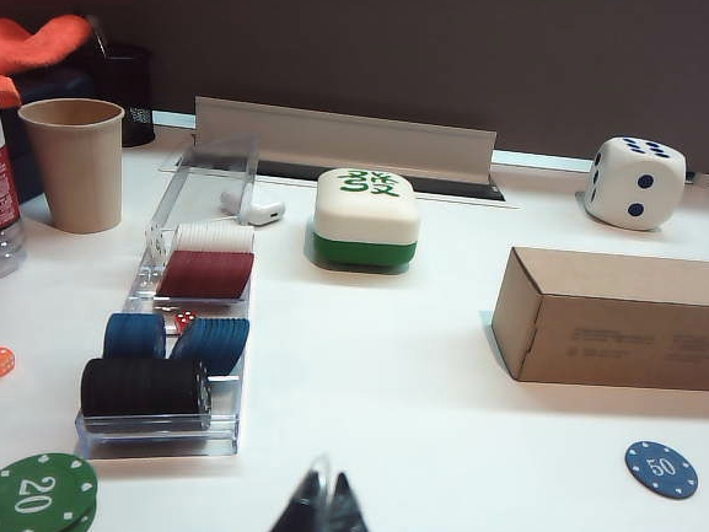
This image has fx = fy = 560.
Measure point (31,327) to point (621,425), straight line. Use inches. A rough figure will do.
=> approximately 15 in
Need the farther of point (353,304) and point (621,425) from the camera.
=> point (353,304)
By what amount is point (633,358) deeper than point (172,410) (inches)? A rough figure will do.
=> approximately 3 in
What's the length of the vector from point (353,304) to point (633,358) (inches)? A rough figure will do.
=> approximately 8 in
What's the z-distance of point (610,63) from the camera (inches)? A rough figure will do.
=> approximately 27 in
